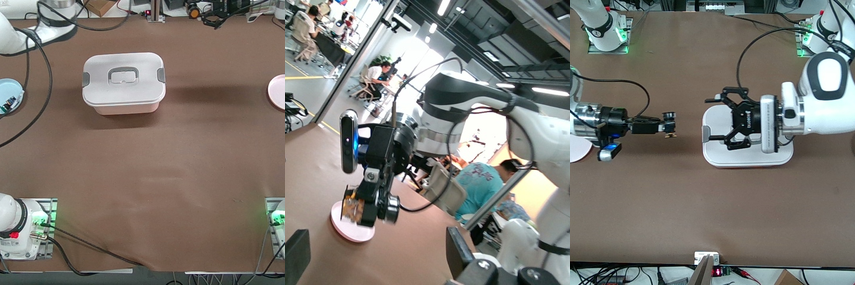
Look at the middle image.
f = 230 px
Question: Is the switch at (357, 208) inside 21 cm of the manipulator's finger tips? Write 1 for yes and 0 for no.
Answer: 0

